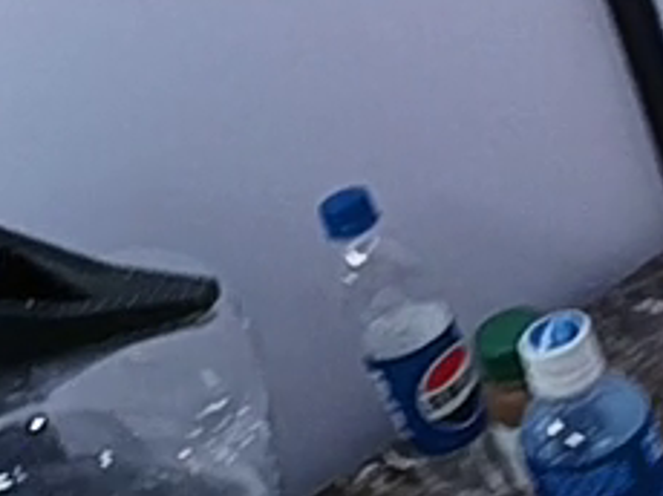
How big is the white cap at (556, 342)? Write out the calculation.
Physical size ≈ 3.5 cm
Endpoints: (547, 315), (573, 394)
Size in pixels = √((573 − 547)² + (394 − 315)²) = 83 px
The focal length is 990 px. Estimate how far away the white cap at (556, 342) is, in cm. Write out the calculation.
Depth = focal length × physical size / size in pixels = 990 × 3.5 / 83 = 41.7 cm
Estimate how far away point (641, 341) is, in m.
0.696
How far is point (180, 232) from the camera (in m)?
0.693
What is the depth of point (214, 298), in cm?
22.5
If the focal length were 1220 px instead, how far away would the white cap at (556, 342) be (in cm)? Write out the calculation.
Depth = focal length × physical size / size in pixels = 1220 × 3.5 / 83 = 51.4 cm
